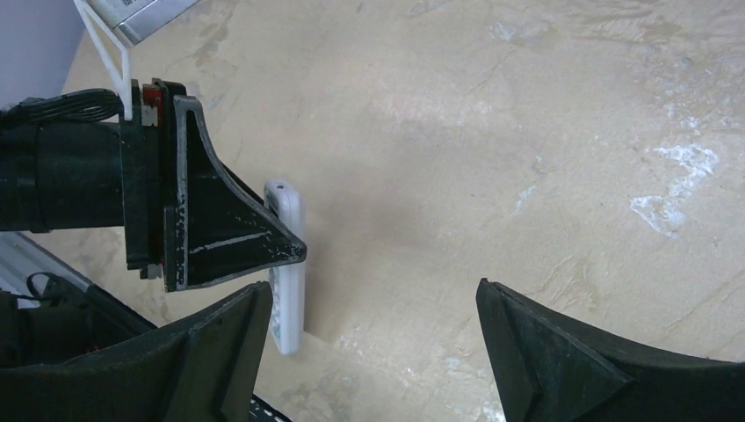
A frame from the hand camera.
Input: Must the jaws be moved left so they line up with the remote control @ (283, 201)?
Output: Yep.
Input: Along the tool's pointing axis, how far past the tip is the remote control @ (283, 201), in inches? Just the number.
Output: 3.6
